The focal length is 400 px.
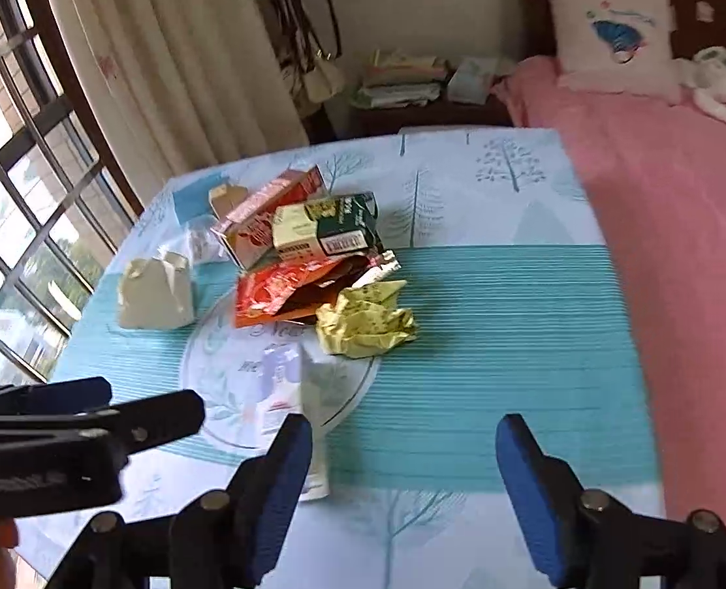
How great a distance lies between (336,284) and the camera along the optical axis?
35.6cm

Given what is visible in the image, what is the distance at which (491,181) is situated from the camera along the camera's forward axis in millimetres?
431

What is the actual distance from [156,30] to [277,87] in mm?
355

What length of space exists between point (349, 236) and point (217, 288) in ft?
0.54

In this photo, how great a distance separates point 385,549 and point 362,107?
1.08 meters

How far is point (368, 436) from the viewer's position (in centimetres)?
27.4

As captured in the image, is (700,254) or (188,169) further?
(188,169)

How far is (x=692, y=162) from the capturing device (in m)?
0.58

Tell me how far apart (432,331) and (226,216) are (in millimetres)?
258

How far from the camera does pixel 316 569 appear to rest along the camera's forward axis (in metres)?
0.22

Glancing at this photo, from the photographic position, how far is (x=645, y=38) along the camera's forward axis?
701 millimetres

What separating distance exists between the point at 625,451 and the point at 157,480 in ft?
1.22

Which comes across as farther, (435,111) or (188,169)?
(435,111)

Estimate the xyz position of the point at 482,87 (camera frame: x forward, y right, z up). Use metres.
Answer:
(0.946, 0.310, 0.568)

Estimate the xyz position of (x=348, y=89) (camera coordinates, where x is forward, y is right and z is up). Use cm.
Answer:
(113.3, -5.9, 64.2)

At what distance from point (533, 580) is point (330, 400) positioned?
0.648 feet

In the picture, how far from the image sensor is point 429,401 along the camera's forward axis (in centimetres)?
28.0

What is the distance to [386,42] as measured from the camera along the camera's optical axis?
1.16 m

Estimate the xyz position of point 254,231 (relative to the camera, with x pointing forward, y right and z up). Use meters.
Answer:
(0.410, -0.116, 0.067)

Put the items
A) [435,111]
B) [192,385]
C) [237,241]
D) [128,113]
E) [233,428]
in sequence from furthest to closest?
[435,111] → [128,113] → [237,241] → [192,385] → [233,428]

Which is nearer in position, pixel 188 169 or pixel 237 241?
pixel 237 241

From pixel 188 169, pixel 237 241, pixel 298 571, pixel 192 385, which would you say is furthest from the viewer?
pixel 188 169

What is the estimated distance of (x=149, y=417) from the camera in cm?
12.2
